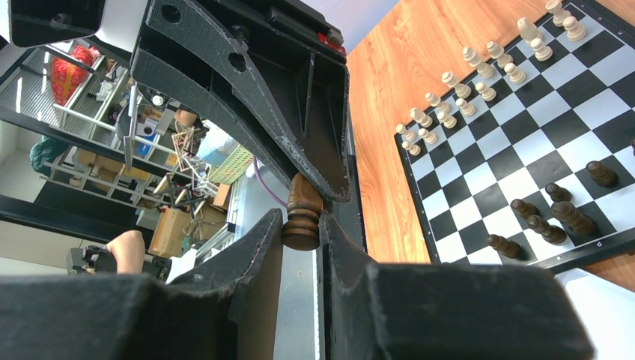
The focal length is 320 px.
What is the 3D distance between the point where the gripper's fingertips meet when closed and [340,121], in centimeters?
5.8

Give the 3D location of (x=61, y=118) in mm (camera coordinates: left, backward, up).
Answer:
(2918, -3666, 683)

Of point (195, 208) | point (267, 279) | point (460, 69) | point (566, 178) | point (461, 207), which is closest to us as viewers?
point (267, 279)

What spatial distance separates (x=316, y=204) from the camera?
144 millimetres

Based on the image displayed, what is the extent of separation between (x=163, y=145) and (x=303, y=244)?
467.1 centimetres

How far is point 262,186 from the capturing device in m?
0.937

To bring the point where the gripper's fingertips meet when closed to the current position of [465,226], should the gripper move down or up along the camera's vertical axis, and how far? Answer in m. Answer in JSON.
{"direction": "down", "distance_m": 0.038}

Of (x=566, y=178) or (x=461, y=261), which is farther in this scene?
(x=461, y=261)

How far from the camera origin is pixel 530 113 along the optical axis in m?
0.357

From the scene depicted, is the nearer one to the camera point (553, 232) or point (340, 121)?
point (340, 121)

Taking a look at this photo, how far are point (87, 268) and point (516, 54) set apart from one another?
1.215 meters

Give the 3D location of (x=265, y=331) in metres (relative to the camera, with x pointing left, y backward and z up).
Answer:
(0.014, -0.093, -0.045)

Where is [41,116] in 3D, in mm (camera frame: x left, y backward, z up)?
(3056, -3565, 689)

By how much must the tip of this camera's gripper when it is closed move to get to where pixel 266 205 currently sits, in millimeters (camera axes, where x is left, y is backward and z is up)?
(124, -721, -57)

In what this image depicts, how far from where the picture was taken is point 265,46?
0.161 meters

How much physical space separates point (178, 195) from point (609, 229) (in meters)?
4.063

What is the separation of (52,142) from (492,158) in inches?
193.75

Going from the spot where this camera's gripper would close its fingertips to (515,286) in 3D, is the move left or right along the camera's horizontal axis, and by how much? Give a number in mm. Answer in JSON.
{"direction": "right", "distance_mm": 27}

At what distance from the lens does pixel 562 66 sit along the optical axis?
1.139ft

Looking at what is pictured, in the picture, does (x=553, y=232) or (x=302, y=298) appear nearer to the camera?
(x=553, y=232)

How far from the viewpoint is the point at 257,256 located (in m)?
0.090

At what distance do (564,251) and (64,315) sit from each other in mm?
359

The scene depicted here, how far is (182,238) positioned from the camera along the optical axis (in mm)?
3536

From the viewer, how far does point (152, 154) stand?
434.0 centimetres

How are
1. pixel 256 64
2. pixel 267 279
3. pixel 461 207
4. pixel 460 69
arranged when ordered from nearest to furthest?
1. pixel 267 279
2. pixel 256 64
3. pixel 461 207
4. pixel 460 69

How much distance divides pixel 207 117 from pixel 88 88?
4526 mm

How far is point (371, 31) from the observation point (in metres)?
0.764
